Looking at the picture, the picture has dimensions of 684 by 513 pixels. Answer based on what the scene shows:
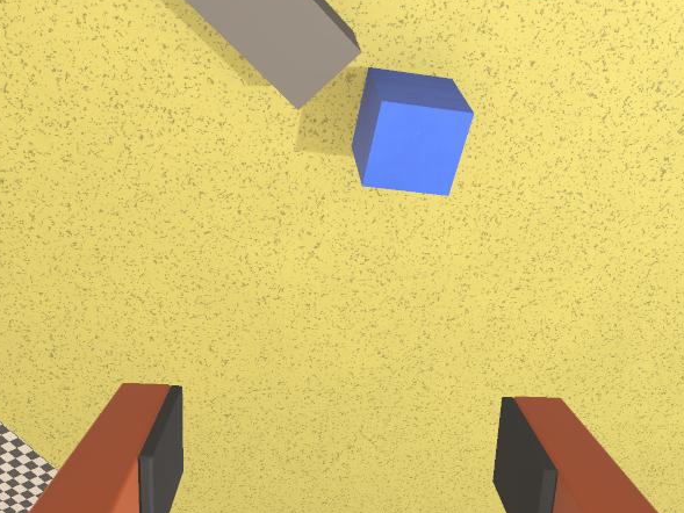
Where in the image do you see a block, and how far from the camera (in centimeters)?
(279,33), 33.1 centimeters

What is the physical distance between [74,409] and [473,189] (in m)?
0.302

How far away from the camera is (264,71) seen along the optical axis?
34.0cm

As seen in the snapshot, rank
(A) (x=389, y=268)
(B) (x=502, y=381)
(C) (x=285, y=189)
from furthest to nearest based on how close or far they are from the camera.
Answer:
(B) (x=502, y=381)
(A) (x=389, y=268)
(C) (x=285, y=189)

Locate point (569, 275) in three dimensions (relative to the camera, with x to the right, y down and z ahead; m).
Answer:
(0.145, 0.012, 0.471)

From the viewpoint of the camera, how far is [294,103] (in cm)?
35.1

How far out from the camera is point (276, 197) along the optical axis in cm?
41.6

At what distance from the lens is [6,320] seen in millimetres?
443

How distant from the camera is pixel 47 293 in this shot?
43.5 cm

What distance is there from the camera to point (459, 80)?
15.28 inches

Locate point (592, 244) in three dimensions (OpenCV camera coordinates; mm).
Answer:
(155, -8, 459)

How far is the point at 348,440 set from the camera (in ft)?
1.762

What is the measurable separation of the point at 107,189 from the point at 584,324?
31.9 centimetres

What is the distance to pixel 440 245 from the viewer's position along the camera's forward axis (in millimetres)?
447

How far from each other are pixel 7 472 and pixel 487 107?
1.722 meters

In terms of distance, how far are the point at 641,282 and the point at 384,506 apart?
0.265 meters

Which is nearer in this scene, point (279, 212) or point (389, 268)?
point (279, 212)

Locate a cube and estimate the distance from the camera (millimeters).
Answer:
[410,131], 351 millimeters
